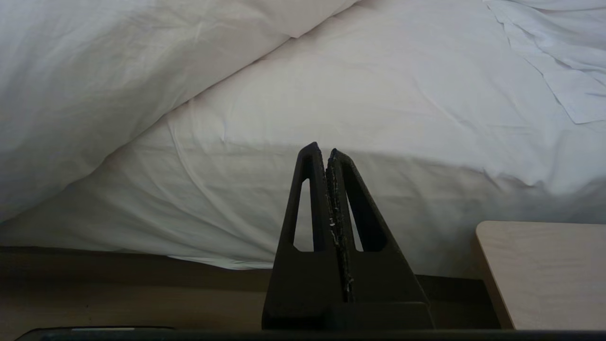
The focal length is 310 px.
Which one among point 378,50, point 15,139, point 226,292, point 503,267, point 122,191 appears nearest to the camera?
point 503,267

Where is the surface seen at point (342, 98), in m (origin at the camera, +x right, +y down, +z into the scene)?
(0.045, -0.089, 0.370)

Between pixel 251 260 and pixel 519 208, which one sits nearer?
pixel 519 208

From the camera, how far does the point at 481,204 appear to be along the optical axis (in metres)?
0.357

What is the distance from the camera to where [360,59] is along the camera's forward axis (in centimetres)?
43.2

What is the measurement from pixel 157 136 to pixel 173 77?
0.077 metres

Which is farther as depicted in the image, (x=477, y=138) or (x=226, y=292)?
(x=226, y=292)

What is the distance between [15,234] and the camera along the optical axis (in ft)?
1.528

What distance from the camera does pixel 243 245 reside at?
0.436 m

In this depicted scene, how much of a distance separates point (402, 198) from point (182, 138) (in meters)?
0.268

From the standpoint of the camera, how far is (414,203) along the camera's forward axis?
0.360 meters

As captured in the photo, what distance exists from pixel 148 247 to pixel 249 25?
1.214 feet

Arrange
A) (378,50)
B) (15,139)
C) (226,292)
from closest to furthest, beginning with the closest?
1. (15,139)
2. (378,50)
3. (226,292)

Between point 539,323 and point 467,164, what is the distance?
0.158m

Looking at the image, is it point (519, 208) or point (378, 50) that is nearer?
point (519, 208)

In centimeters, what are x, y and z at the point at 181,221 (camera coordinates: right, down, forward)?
(-16.9, 6.8, 41.6)

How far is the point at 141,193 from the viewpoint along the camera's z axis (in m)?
0.392

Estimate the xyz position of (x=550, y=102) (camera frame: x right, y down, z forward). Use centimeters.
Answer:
(29.5, -8.4, 36.2)

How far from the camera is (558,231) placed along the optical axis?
309 millimetres

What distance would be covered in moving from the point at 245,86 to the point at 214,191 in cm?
14.0

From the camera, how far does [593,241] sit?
0.989 ft

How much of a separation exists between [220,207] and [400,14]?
476 mm

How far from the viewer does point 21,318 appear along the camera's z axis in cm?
72.5
